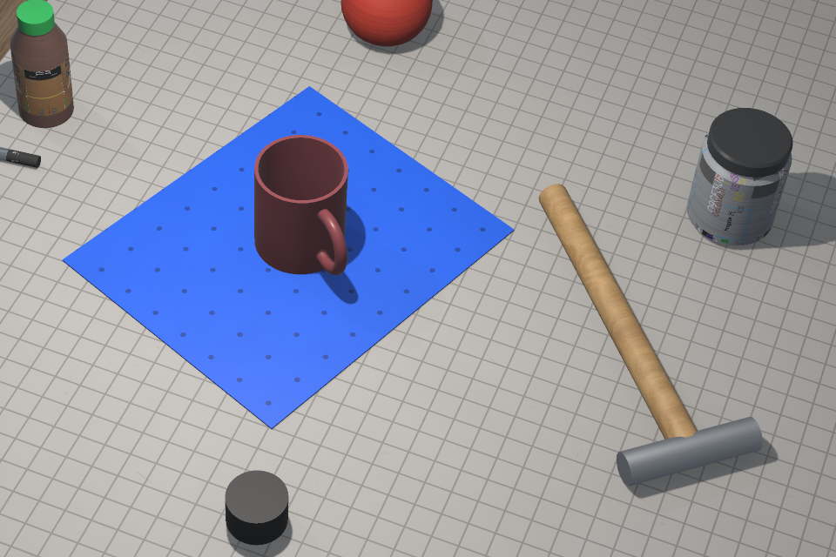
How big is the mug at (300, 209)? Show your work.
Real size ≈ 11.2 cm
Edge pixels: (300, 273), (301, 134)
Size in the image = √((301 − 300)² + (273 − 134)²) = 139 px
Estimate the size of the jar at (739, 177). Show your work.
Real size ≈ 11.4 cm
Edge pixels: (720, 242), (759, 110)
Size in the image = √((759 − 720)² + (242 − 110)²) = 138 px
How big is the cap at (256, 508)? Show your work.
Real size ≈ 5.4 cm
Edge pixels: (256, 470), (256, 544)
Size in the image = 544 − 470 = 74 px
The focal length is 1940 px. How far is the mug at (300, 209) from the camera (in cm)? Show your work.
Depth = focal length × real size ÷ size in the image = 1940 × 11.2 ÷ 139 = 156.3 cm
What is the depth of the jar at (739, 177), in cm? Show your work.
Depth = focal length × real size ÷ size in the image = 1940 × 11.4 ÷ 138 = 160.3 cm
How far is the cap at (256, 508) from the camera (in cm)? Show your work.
Depth = focal length × real size ÷ size in the image = 1940 × 5.4 ÷ 74 = 141.6 cm
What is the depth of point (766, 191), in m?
1.576
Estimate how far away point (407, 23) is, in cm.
171.6
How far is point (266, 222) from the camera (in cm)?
154.7
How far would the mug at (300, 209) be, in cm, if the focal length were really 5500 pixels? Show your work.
Depth = focal length × real size ÷ size in the image = 5500 × 11.2 ÷ 139 = 443.2 cm
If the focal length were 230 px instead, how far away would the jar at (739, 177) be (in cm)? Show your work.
Depth = focal length × real size ÷ size in the image = 230 × 11.4 ÷ 138 = 19.0 cm
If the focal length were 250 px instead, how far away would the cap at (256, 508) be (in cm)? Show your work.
Depth = focal length × real size ÷ size in the image = 250 × 5.4 ÷ 74 = 18.2 cm
